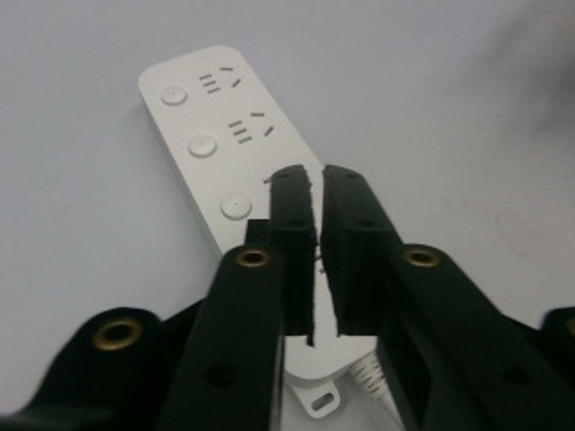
Input: how far the strip at (211, 135) from the surface at (309, 410)
A) 14.6 cm
B) 8.9 cm
C) 3.3 cm
D) 5.5 cm
Output: A) 14.6 cm
Input: how far the surface at (70, 175) from the surface at (114, 43)
A) 12.1 cm
B) 5.5 cm
Output: A) 12.1 cm
Input: how far the surface at (308, 117) from the surface at (489, 227)
A) 13.2 cm
B) 8.6 cm
Output: A) 13.2 cm
Input: how far the surface at (433, 261) from the surface at (45, 225)
A) 82.8 cm
B) 161.2 cm
C) 42.6 cm
D) 21.9 cm
Output: D) 21.9 cm
Input: The strip at (211, 135) is how far from the camera?
A) 21.4 cm
B) 13.7 cm
Output: A) 21.4 cm
Input: Tell me the distance between the camera and the surface at (489, 227).
A) 22.6 cm
B) 45.7 cm
Output: A) 22.6 cm
Input: distance from camera to the surface at (45, 225)?
A) 43.0 cm
B) 21.9 cm
Output: B) 21.9 cm
